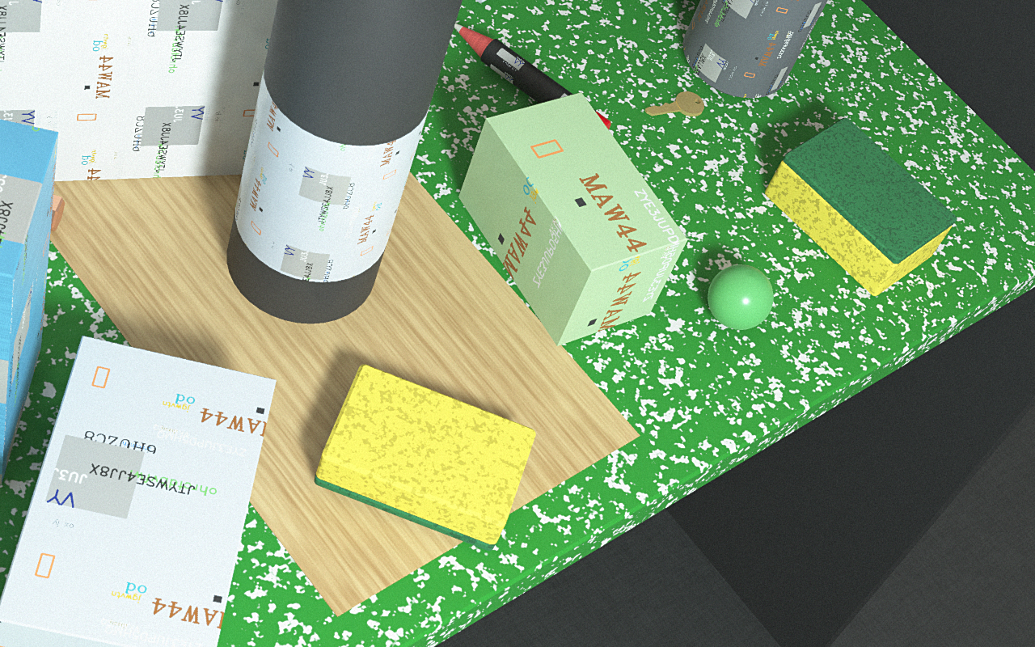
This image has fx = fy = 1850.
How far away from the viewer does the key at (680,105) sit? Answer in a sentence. The image puts the key at (680,105) at a depth of 1.237 metres.
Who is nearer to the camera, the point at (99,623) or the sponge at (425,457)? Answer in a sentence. Of the point at (99,623) and the sponge at (425,457), nearest the camera position is the point at (99,623).
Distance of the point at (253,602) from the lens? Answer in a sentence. Measured from the camera, the point at (253,602) is 0.946 metres away.
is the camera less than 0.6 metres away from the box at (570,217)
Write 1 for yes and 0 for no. 0
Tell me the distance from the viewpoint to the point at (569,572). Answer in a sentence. From the lens, the point at (569,572) is about 1.958 metres away.
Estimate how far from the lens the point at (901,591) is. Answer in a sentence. The distance between the lens and the point at (901,591) is 2.051 metres.
